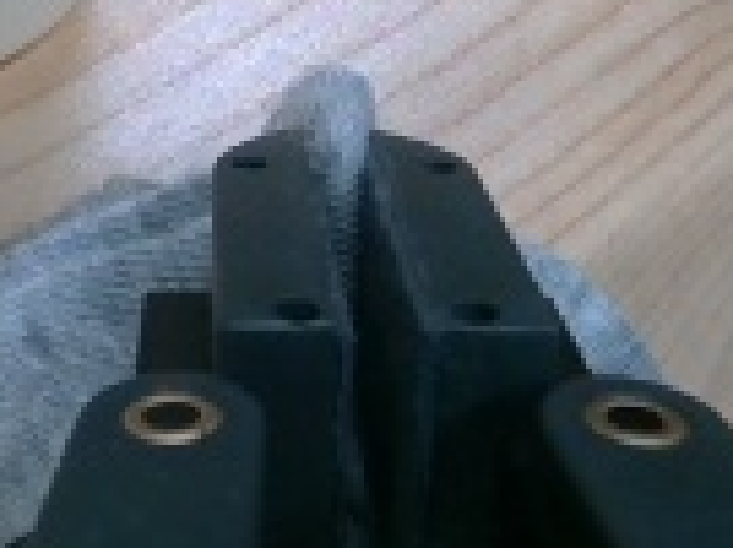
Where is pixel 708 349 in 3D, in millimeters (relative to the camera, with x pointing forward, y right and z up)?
(145, 40, -9)

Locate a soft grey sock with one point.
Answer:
[19,355]

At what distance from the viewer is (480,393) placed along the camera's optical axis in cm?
7.8

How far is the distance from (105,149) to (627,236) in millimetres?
65

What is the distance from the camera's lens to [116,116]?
13.6cm

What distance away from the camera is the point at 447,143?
0.484ft

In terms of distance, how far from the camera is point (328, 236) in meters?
0.090

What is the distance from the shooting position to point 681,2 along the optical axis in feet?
0.552

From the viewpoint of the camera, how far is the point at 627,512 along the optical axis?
2.53 inches

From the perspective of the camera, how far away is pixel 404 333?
0.271 ft

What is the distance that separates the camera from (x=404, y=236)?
89 mm

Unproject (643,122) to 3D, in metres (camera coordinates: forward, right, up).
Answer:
(0.157, 0.035, 0.020)

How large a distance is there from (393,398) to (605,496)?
0.022 meters
